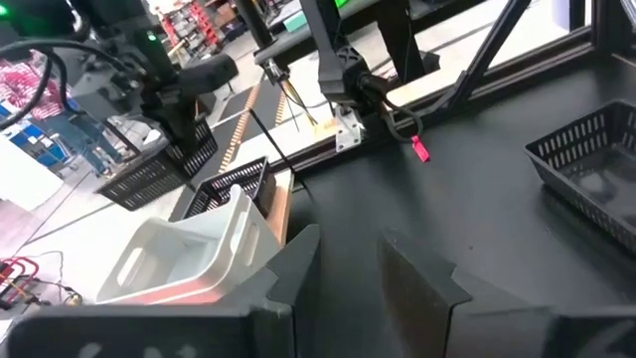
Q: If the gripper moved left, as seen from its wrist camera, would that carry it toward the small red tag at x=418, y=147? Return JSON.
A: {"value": "no"}
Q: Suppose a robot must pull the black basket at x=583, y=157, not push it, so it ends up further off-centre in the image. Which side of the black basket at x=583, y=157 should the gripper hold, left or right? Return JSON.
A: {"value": "right"}
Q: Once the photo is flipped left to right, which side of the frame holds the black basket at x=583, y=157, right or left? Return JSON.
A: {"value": "left"}
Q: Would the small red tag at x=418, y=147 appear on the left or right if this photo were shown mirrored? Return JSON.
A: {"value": "left"}
